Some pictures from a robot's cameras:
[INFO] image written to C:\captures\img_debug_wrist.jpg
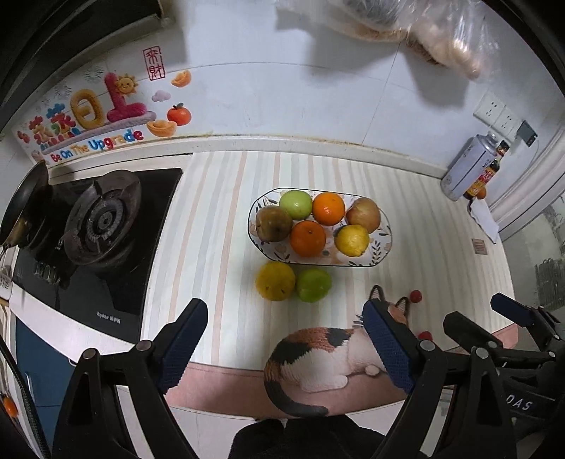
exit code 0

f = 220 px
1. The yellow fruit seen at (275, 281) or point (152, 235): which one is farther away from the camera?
point (152, 235)
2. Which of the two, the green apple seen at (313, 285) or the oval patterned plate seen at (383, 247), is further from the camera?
the oval patterned plate
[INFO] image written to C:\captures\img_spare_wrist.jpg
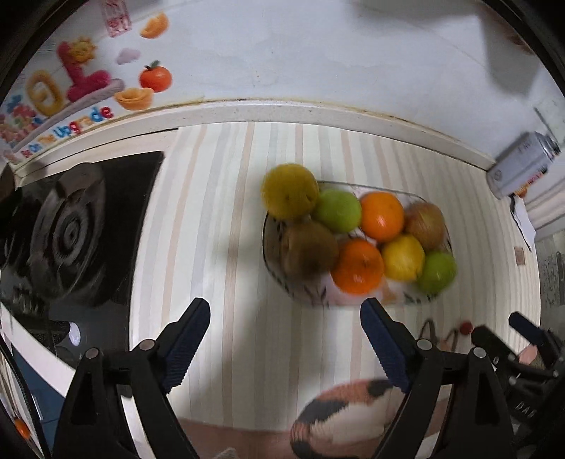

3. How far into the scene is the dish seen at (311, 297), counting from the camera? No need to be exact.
24 centimeters
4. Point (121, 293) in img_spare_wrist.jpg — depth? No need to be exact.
24 centimeters
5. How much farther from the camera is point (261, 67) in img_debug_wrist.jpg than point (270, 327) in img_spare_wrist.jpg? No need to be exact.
7 centimeters
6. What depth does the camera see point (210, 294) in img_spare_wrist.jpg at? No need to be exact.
25 centimeters
